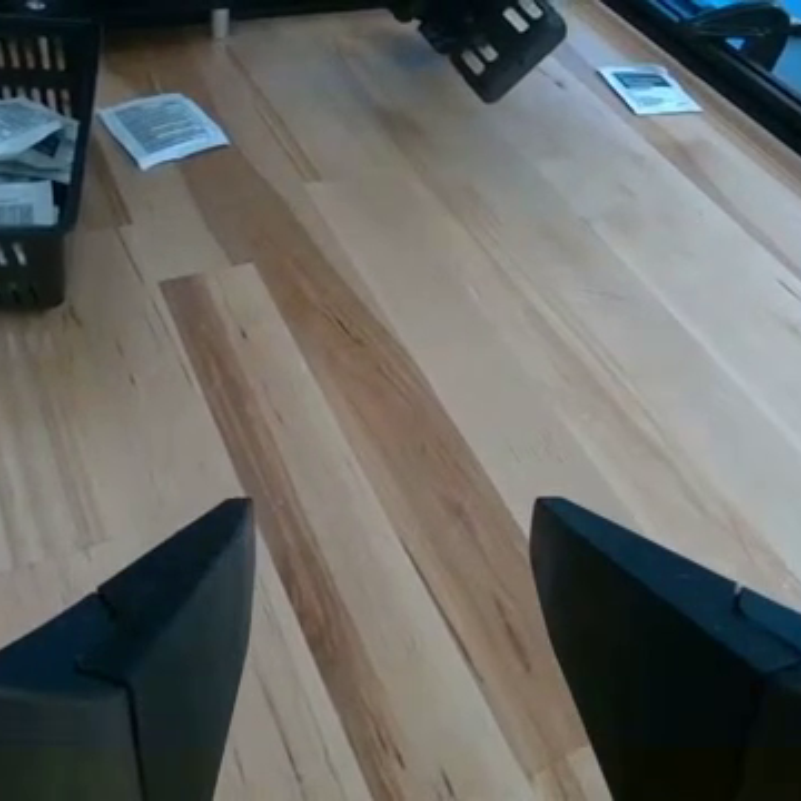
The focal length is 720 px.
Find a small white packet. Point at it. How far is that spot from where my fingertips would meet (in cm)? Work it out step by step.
Where the fingertips would meet: at (408, 523), depth ≈ 10.9 cm
Small white packet: at (161, 125), depth ≈ 38.2 cm
Forward = object depth − fingertip depth = 38.2 − 10.9 = 27.3 cm
Right of the fingertips ≈ -10.5 cm
Down from the fingertips ≈ -16.4 cm
Straight-line distance = √(forward² + right² + down²) = √(27.3² + (-10.5)² + (-16.4)²) = 33.5 cm
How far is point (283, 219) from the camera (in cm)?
35.0
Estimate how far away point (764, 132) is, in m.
0.462
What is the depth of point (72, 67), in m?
0.351
